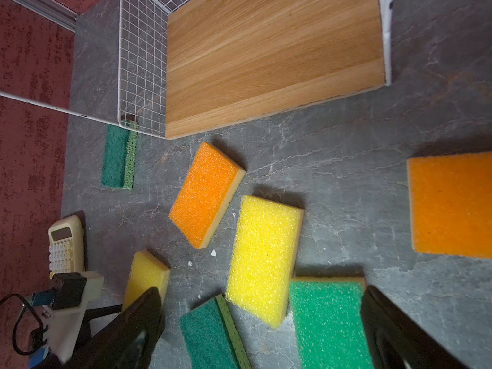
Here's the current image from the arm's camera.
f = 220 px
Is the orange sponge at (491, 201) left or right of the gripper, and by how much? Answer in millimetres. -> 160 millimetres right
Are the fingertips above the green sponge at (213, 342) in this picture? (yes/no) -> Yes
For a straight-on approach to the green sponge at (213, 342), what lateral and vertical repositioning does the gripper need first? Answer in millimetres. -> 50 millimetres left, then 191 millimetres down
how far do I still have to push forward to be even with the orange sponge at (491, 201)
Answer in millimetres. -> 61 millimetres
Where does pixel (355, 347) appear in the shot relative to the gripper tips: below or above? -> Below
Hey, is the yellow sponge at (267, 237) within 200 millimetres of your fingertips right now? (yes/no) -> Yes
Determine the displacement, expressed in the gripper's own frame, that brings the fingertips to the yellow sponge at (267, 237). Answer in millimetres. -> 12 millimetres right, then 67 millimetres down, then 115 millimetres forward
